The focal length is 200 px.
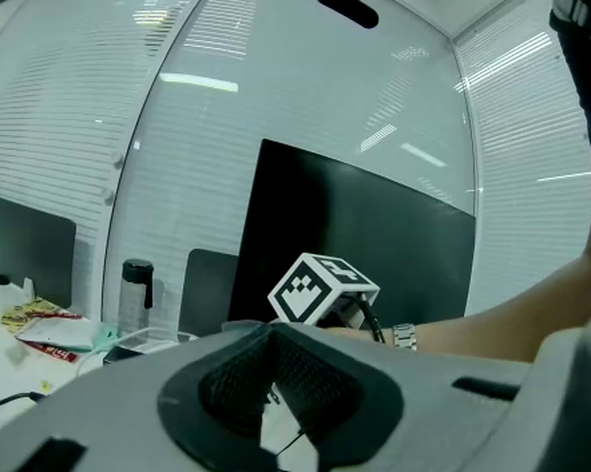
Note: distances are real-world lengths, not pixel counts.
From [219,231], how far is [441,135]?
36.18 inches

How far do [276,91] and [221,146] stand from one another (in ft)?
0.768

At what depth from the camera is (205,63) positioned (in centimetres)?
43.4

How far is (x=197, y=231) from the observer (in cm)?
46.5

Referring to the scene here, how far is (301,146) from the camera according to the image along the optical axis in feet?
1.738

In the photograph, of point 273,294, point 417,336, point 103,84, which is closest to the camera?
point 417,336

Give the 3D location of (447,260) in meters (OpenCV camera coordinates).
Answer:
(0.381, 0.062, 0.457)

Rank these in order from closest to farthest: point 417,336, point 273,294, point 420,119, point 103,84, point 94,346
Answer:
point 417,336, point 273,294, point 94,346, point 103,84, point 420,119

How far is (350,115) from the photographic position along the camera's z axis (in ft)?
1.878

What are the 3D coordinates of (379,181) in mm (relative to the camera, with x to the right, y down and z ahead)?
(165, -105, 380)

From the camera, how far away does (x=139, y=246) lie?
420 mm

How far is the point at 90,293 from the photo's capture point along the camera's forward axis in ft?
1.197

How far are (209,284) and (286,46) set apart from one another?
2.460 feet

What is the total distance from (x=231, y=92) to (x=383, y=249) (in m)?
0.547

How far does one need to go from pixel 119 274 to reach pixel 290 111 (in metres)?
0.648

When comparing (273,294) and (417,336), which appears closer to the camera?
(417,336)

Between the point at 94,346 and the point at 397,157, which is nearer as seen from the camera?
the point at 94,346

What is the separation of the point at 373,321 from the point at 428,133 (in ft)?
2.704

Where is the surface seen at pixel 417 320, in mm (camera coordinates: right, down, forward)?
(291, 198, 433)

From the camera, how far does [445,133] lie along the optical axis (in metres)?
0.709

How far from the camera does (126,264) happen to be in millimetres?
343

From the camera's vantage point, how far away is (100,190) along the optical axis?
367mm

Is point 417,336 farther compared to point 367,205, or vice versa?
point 367,205
